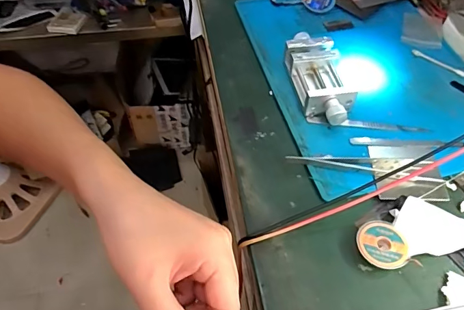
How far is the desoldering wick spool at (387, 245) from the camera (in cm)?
35.7
